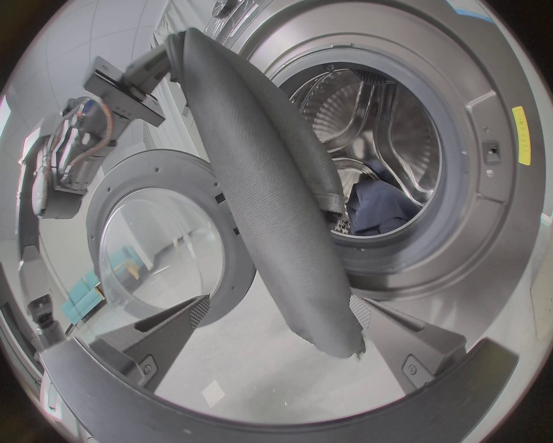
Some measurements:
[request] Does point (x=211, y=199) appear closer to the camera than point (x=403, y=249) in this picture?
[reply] no
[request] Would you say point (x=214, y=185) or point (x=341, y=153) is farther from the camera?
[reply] point (x=341, y=153)
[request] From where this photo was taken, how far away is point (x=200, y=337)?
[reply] 55.7 cm
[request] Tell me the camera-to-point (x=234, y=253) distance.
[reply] 31.7 cm
